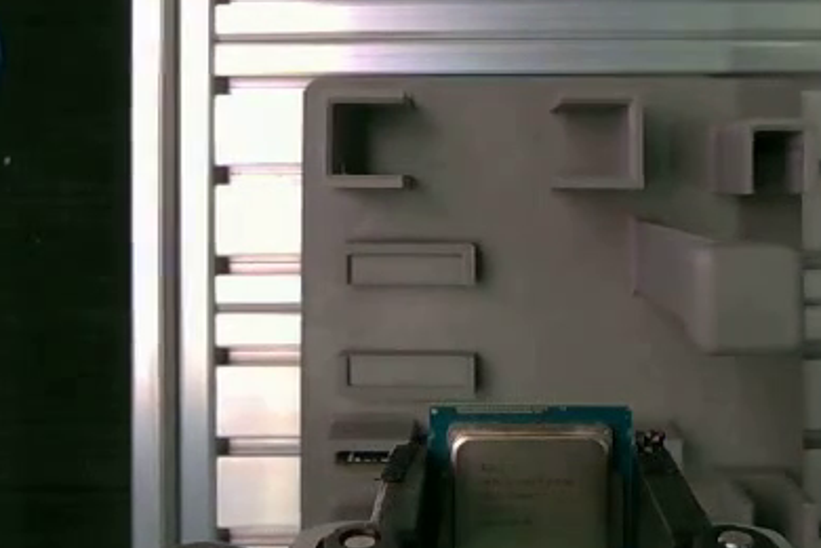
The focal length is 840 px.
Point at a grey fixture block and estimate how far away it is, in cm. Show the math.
Pixel: (731, 294)
Edges: (705, 351), (724, 243)
Size in pixels = sqrt((724 - 705)^2 + (351 - 243)^2) = 110 px
Physical size ≈ 3.0 cm
Distance from the camera = focal length * physical size / size in pixels = 840 * 3.0 / 110 = 22.9 cm
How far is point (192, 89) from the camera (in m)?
0.370
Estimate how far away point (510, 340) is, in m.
0.361
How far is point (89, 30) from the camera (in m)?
1.235
